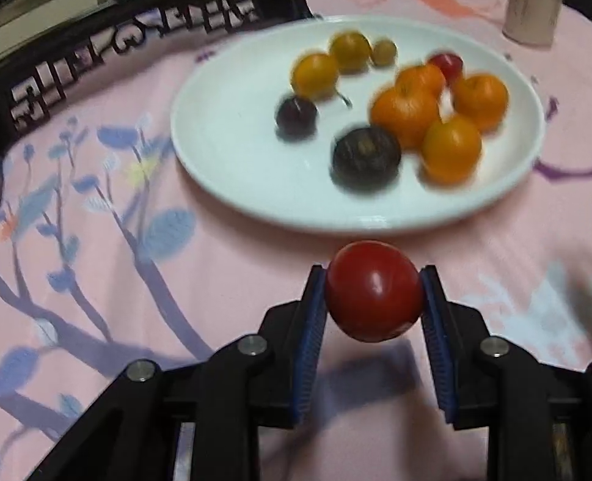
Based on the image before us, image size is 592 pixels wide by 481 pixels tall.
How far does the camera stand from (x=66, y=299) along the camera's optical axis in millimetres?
193

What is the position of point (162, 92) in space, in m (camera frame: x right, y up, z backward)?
(-0.131, 0.131, -0.319)

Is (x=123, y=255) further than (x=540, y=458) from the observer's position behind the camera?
Yes

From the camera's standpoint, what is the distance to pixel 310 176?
0.223m

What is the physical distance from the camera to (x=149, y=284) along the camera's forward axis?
18.8 cm

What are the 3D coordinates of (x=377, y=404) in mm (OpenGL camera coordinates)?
(31, -70, -145)

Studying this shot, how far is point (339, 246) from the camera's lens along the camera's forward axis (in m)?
0.195

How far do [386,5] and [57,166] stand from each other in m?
0.423

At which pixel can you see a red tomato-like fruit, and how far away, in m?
(373, 290), 0.104 m

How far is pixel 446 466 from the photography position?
123mm

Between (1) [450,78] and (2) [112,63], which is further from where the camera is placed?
(2) [112,63]

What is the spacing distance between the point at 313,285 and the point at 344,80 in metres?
0.225

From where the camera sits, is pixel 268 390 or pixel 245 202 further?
pixel 245 202

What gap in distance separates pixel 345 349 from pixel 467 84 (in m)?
0.179

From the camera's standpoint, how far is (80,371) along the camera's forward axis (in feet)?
0.545

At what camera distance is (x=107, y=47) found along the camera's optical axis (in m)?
0.308

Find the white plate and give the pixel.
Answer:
(225, 134)

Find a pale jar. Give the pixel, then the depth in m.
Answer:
(534, 2), 0.276 m

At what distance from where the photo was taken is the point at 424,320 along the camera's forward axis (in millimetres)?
106

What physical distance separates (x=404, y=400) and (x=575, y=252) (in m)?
0.127
